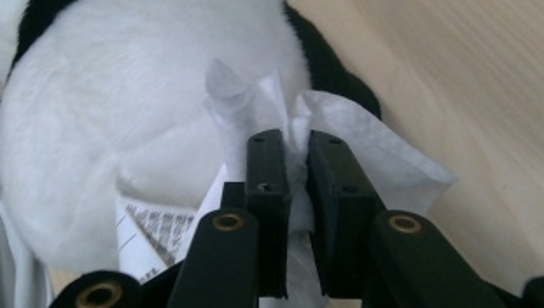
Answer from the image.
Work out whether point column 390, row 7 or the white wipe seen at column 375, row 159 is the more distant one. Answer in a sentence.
Of point column 390, row 7 and the white wipe seen at column 375, row 159, the one farther from the camera is point column 390, row 7.
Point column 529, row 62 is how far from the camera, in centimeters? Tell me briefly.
Point column 529, row 62 is at a depth of 20.4 cm.
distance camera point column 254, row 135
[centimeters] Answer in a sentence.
Seen from the camera, point column 254, row 135 lies at a depth of 9.7 cm.
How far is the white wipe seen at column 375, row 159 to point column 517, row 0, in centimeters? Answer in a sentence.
The straight-line distance between the white wipe seen at column 375, row 159 and point column 517, row 0 is 17.4 cm.
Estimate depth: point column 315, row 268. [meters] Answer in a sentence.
Point column 315, row 268 lies at roughly 0.093 m from the camera.
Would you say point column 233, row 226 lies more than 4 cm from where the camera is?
yes
